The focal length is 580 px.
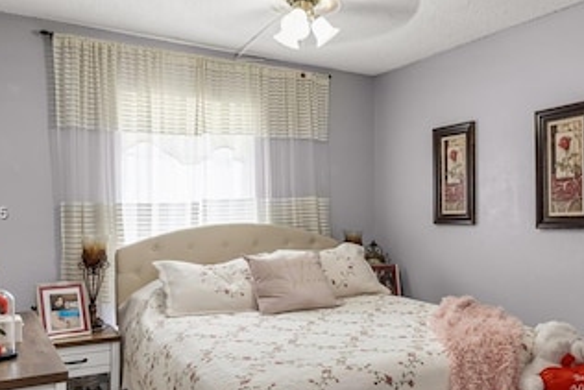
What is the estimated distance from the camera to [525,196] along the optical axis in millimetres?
3391

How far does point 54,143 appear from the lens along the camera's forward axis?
3.70 metres

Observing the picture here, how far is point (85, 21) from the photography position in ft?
12.1

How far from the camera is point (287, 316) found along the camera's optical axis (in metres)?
3.23

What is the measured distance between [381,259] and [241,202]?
1.17m

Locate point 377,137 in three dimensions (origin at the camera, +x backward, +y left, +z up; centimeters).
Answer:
(-477, -73, 47)

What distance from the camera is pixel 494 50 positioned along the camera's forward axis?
3.63 meters

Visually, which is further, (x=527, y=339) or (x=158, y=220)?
(x=158, y=220)

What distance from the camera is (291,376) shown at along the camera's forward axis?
2.11 meters

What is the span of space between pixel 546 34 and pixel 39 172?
10.2ft

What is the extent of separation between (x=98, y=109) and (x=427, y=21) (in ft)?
6.86

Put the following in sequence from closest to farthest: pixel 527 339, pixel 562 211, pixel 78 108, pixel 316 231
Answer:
pixel 527 339 < pixel 562 211 < pixel 78 108 < pixel 316 231

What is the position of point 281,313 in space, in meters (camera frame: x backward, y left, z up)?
(-3.33, 0.05, -0.68)

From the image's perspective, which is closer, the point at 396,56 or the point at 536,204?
the point at 536,204

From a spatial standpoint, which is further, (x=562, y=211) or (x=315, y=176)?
(x=315, y=176)

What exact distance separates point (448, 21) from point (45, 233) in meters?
2.73

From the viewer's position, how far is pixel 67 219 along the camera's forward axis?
12.0 ft

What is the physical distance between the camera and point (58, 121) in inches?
145

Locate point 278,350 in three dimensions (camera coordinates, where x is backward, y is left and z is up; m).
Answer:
(-2.50, 0.05, -0.67)

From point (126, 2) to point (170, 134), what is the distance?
3.01 feet

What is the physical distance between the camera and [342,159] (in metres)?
4.65

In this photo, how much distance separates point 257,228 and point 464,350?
6.96 ft

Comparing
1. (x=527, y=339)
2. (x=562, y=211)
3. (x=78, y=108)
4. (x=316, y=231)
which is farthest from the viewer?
(x=316, y=231)
